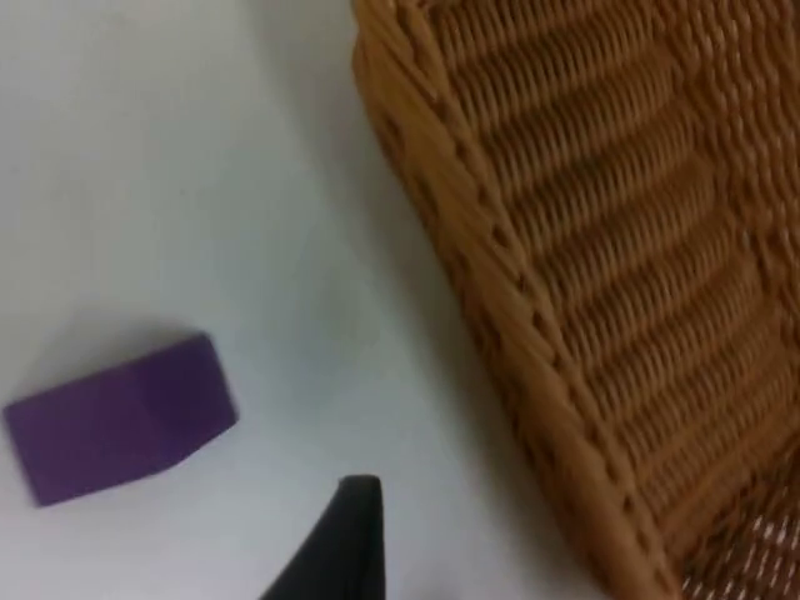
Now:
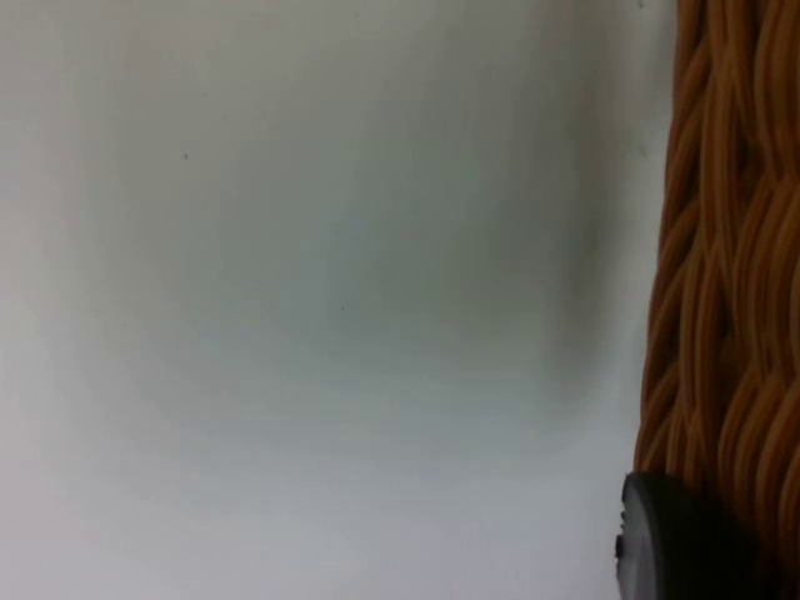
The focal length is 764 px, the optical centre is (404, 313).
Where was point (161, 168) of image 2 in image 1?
out of view
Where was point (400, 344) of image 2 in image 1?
out of view
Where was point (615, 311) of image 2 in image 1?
out of view
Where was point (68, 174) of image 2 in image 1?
out of view
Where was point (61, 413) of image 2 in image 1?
out of view
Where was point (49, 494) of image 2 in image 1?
out of view
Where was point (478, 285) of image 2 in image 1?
out of view
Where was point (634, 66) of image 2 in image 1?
out of view
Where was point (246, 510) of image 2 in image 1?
out of view
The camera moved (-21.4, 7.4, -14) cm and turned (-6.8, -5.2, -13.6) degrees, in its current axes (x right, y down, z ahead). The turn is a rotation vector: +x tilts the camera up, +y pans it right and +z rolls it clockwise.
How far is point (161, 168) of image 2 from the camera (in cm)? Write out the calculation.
In image 1: out of view, so can't triangulate
Depth ≈ 25.6 cm
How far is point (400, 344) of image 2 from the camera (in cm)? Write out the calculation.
In image 1: out of view, so can't triangulate
Depth ≈ 30.4 cm
